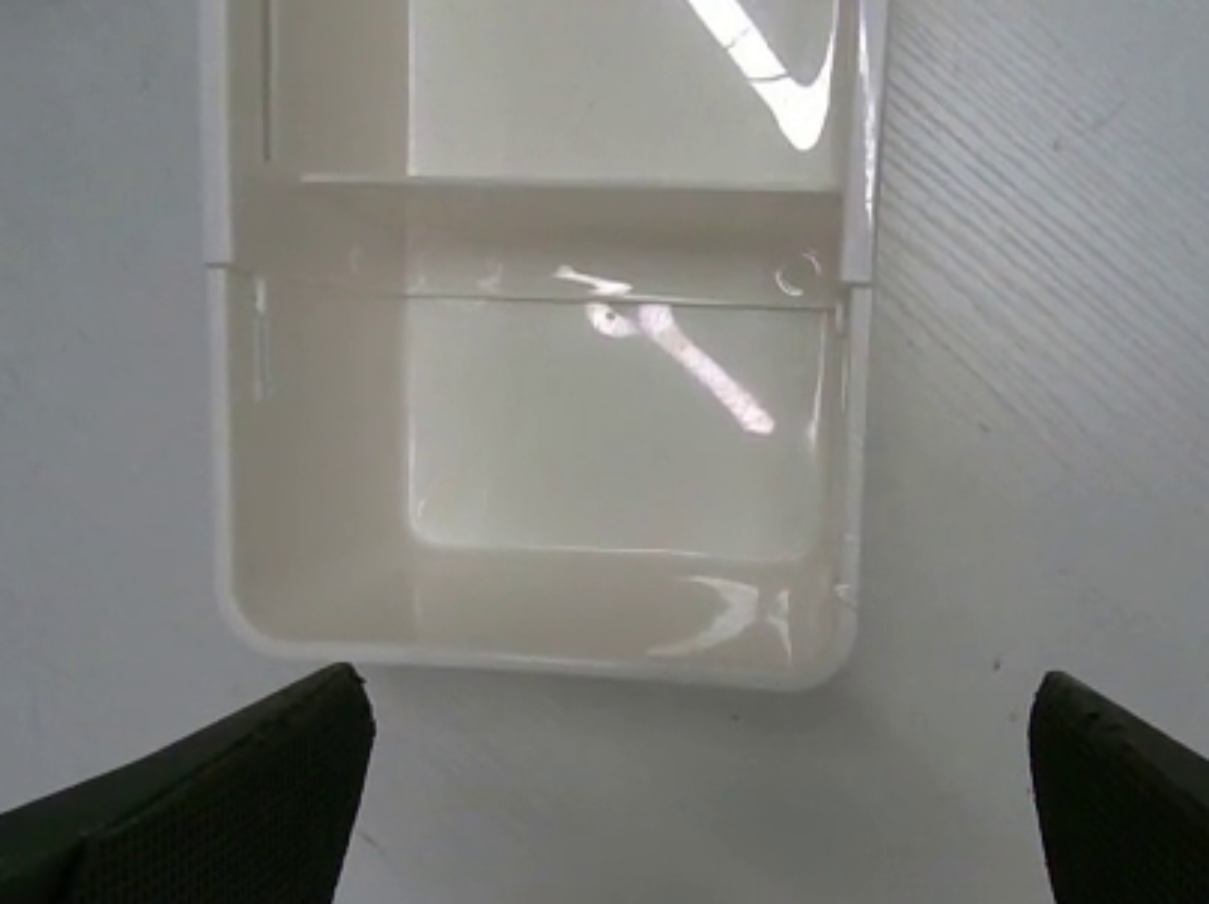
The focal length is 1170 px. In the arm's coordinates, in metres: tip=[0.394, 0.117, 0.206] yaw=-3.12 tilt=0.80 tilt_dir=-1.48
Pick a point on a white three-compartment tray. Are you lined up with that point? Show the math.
White three-compartment tray: at (547, 85)
Going straight down, the gripper lands at: (775, 563)
Error right in the picture ≈ -0.065 m
Error up in the picture ≈ 0.135 m
Picture right, in the arm's axes = (cos(yaw), sin(yaw)) = (cos(-3.12), sin(-3.12)) = (-1.000, -0.022)
Picture up, in the arm's axes = (-sin(yaw), cos(yaw)) = (0.022, -1.000)
Move = error right × picture right + error up × picture up = -0.065 × (-1.000, -0.022) + 0.135 × (0.022, -1.000) = (0.068, -0.134) m
Goal = tip + move = (0.394, 0.117) + (0.068, -0.134) = (0.462, -0.017) m
Length of the move = √(0.068² + (-0.134)²) = 0.150 m
Lined up (within 0.02 m)? 0.150 ≥ 0.02, so no
